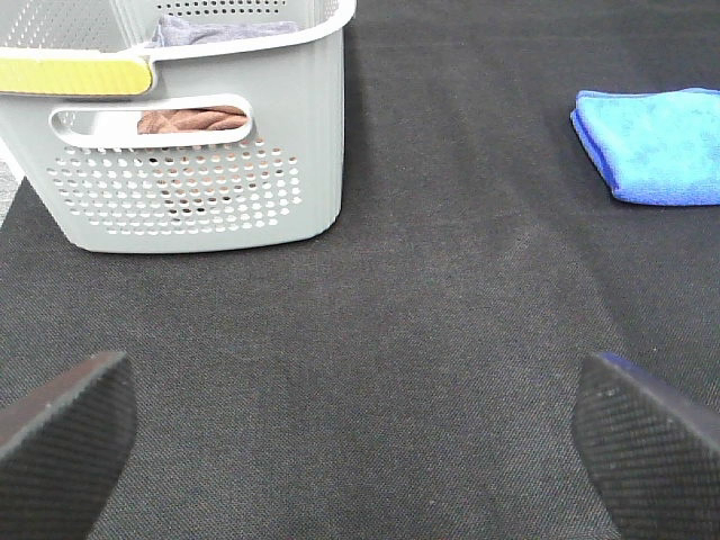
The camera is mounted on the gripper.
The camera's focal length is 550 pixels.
[request] How far is pixel (666, 39) from where the picture was taken in cm? Just the number.
[reply] 64.4
[request] How far is pixel (267, 368) from where the picture was taken in cm? Just the number.
[reply] 38.2
[request] How far is pixel (639, 458) from where the picture was taken in cm? Just the number.
[reply] 9.9
[request] How far is pixel (633, 208) from where the picture was taken in cm? Just the number.
[reply] 47.8
